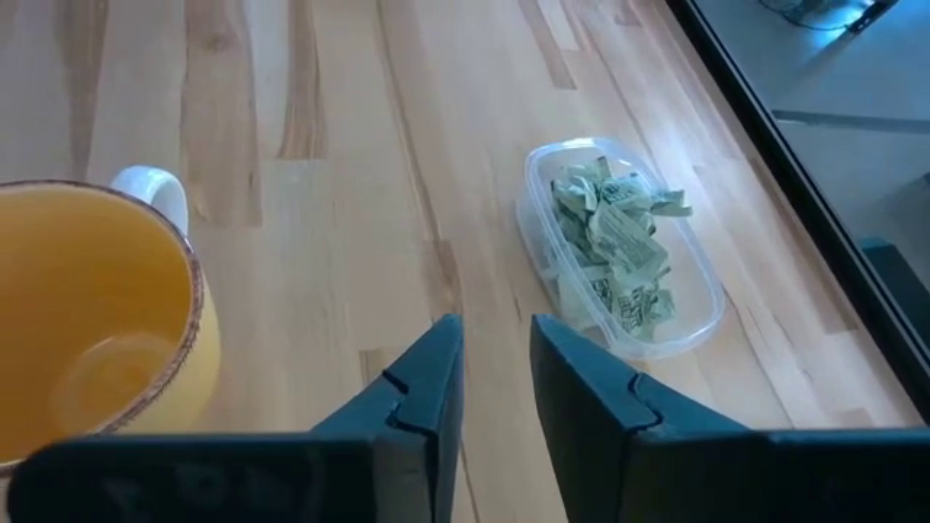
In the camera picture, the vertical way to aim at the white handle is up.
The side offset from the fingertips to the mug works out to 16 cm to the left.
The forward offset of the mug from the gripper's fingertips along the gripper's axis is 8 cm.
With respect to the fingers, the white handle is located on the left.
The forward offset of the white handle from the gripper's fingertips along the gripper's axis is 8 cm.
